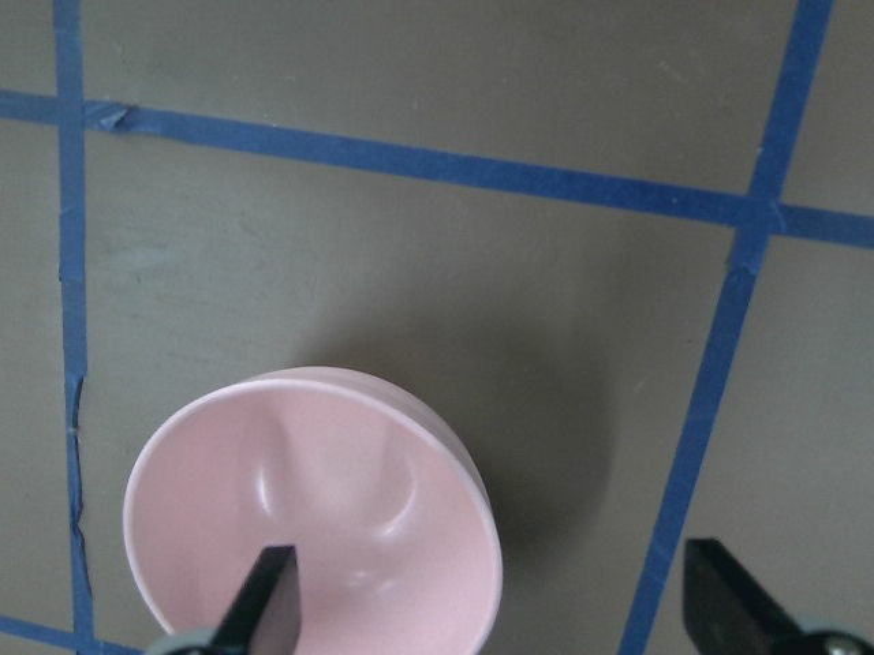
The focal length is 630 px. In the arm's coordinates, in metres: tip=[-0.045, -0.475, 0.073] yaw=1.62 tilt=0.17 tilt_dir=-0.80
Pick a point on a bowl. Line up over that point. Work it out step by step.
Bowl: pixel (329, 463)
Spot straight below the gripper: (491, 519)
Offset right in the image ≈ -0.066 m
Offset up in the image ≈ -0.010 m, after correcting for the viewing angle (in raw pixels, the point is above the landing spot)
Image right, in the arm's axes = (cos(yaw), sin(yaw)) = (cos(1.62), sin(1.62)) = (-0.049, 0.999)
Image up, in the arm's axes = (-sin(yaw), cos(yaw)) = (-0.999, -0.049)
Move = offset right × image right + offset up × image up = -0.066 × (-0.049, 0.999) + (-0.010) × (-0.999, -0.049) = (0.013, -0.065) m
Goal = tip + move = (-0.045, -0.475) + (0.013, -0.065) = (-0.032, -0.540) m
Length of the move = √(0.013² + (-0.065)²) = 0.066 m
Already lined up (within 0.02 m)? 0.066 ≥ 0.02, so no
